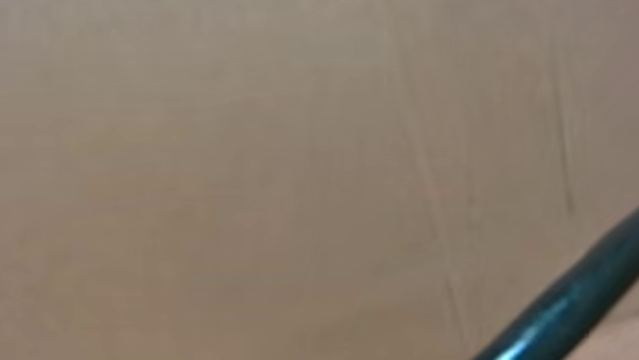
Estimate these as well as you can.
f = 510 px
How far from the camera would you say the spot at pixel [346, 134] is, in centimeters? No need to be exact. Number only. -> 51
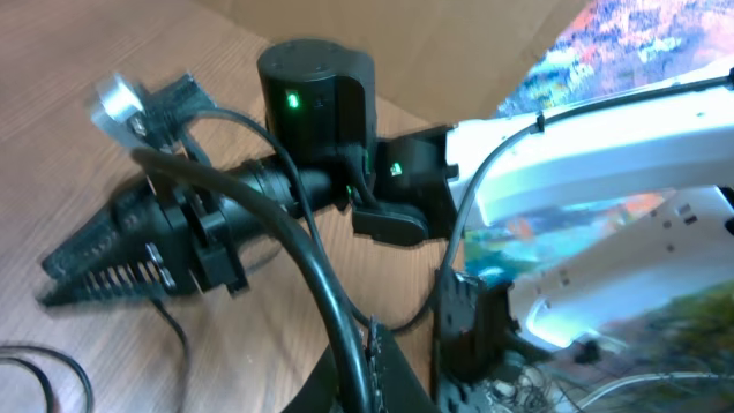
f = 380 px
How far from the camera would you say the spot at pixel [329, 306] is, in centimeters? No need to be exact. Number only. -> 7
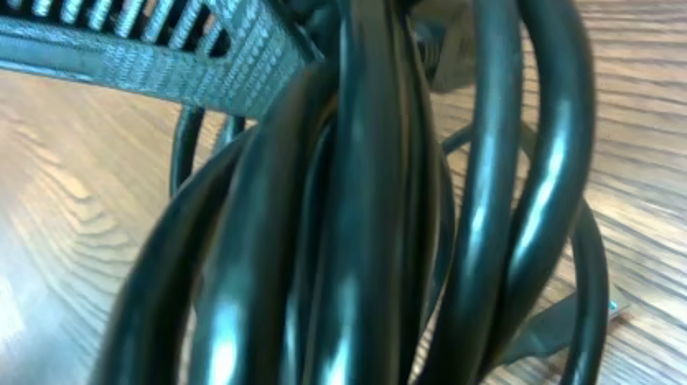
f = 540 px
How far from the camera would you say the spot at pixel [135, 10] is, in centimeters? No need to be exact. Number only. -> 10
